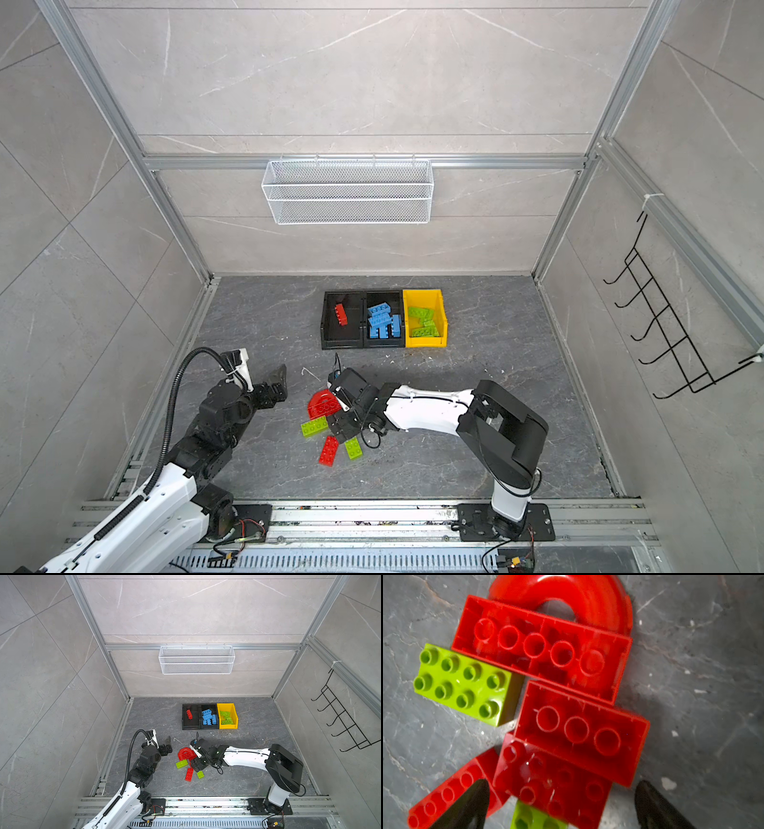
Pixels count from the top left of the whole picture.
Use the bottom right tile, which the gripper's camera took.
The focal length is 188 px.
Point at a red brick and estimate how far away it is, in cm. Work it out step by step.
Location: (552, 784)
Edge pixels: (498, 760), (604, 809)
Span in pixels = sqrt((604 - 498)^2 + (809 - 760)^2) = 117 px
Real span ≈ 6.2 cm
Depth = focal length * real span / span in pixels = 188 * 6.2 / 117 = 10.0 cm
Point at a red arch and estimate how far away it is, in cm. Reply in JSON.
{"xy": [561, 579], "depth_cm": 10.9}
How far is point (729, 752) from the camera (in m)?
0.100
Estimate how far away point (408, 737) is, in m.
0.147
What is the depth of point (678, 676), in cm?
10.6
